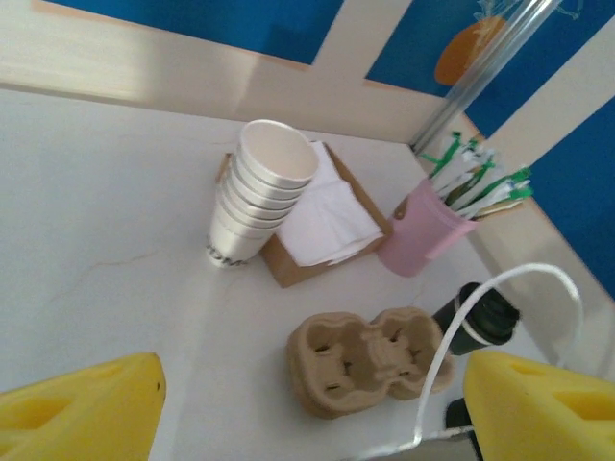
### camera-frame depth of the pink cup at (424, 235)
57.4 centimeters.

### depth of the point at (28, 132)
48.9 centimeters.

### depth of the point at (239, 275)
50.2 centimeters.

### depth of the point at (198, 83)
62.7 centimeters.

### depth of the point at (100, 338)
38.3 centimeters.

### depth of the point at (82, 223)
44.8 centimeters.

